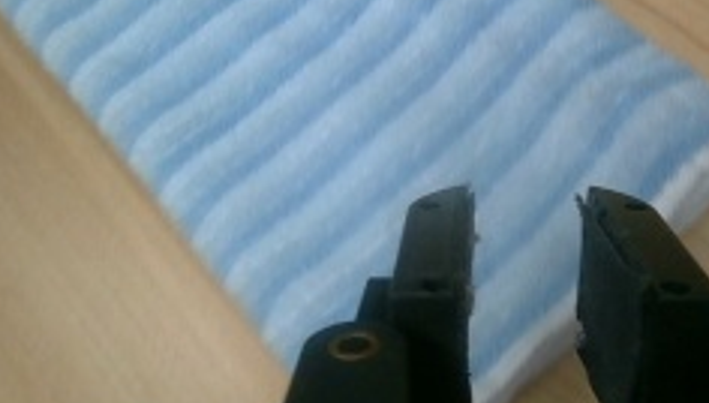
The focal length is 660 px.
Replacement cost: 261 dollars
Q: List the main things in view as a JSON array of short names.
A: ["striped cloth", "wooden surface", "black gripper"]
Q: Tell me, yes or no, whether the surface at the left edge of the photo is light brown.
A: Yes
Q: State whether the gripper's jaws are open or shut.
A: Open
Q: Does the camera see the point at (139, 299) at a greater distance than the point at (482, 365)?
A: yes
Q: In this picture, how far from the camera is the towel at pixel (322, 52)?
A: 23.4 centimetres
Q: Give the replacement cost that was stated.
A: 261 dollars
